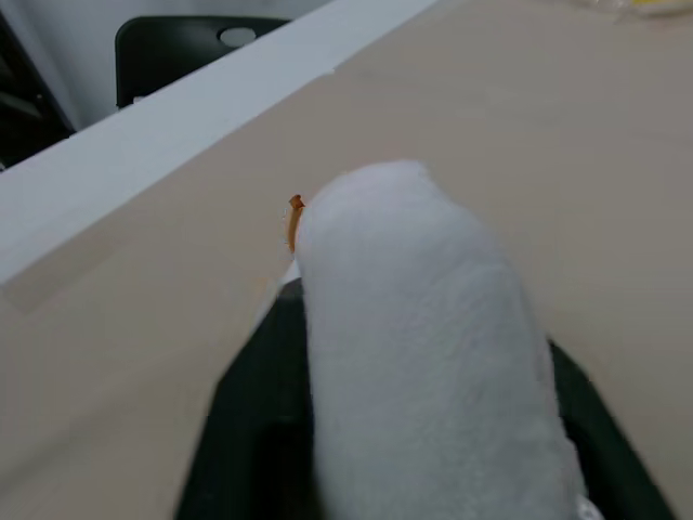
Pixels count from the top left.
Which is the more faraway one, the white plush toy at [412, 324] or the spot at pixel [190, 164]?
the spot at pixel [190, 164]
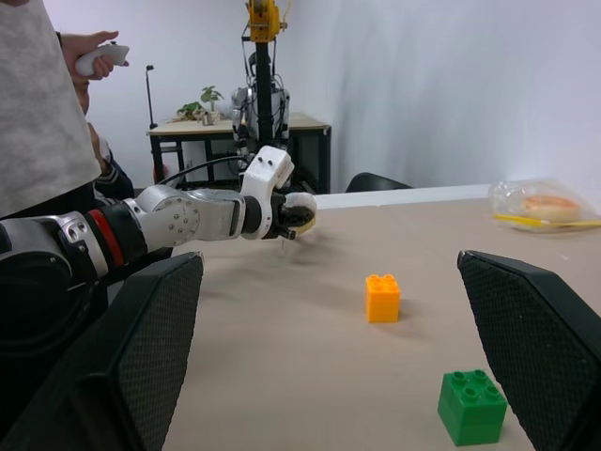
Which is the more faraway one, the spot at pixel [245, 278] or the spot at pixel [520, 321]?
the spot at pixel [245, 278]
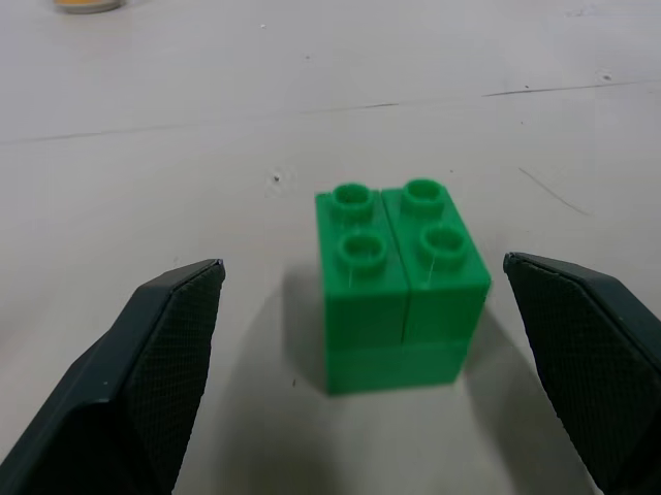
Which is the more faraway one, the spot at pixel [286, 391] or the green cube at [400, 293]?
the spot at pixel [286, 391]
